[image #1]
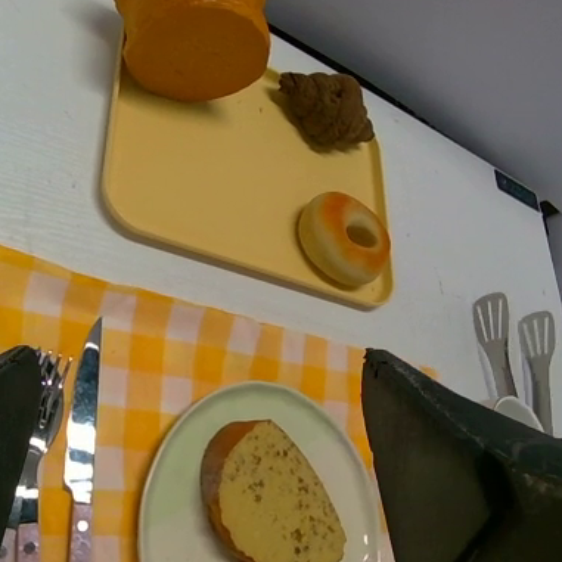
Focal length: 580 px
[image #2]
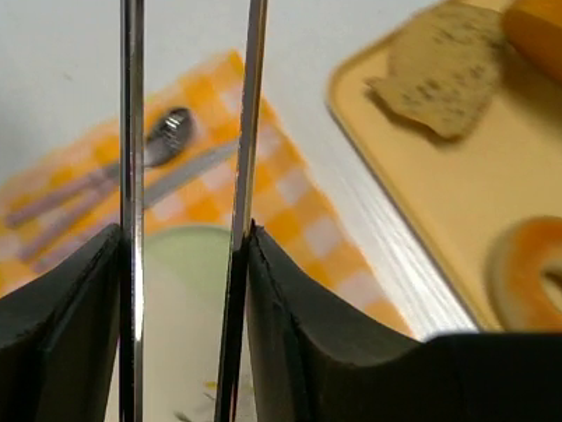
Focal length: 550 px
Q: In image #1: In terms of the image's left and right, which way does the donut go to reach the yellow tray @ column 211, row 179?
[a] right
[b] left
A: b
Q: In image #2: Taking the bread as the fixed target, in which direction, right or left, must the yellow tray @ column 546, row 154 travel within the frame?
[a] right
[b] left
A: b
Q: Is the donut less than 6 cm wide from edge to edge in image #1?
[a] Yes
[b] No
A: b
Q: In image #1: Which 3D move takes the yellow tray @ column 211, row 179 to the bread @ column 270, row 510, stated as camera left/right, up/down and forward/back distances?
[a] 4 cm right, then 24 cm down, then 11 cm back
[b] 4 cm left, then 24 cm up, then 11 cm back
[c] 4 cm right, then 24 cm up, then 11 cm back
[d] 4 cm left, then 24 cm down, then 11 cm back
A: a
